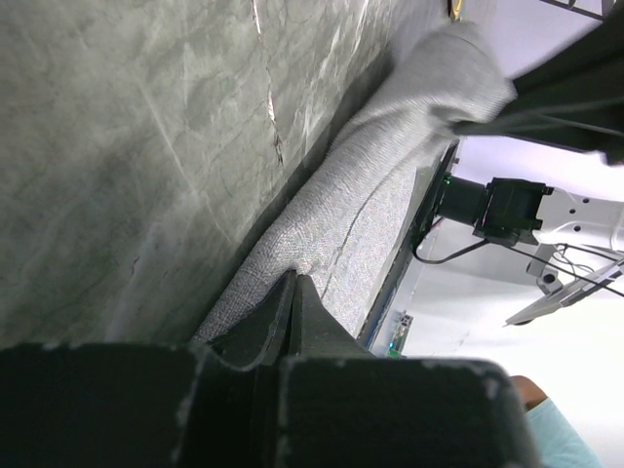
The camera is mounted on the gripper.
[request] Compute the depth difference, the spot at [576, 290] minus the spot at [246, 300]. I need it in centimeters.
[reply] Depth difference is 68.4 centimetres.
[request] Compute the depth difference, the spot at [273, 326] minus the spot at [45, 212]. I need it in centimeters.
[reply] Depth difference is 3.3 centimetres.
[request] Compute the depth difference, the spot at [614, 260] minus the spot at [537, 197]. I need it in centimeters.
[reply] Depth difference is 28.8 centimetres.
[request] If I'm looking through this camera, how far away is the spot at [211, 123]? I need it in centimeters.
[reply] 8.5 centimetres from the camera.
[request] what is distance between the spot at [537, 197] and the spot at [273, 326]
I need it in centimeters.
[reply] 49.9 centimetres or so.
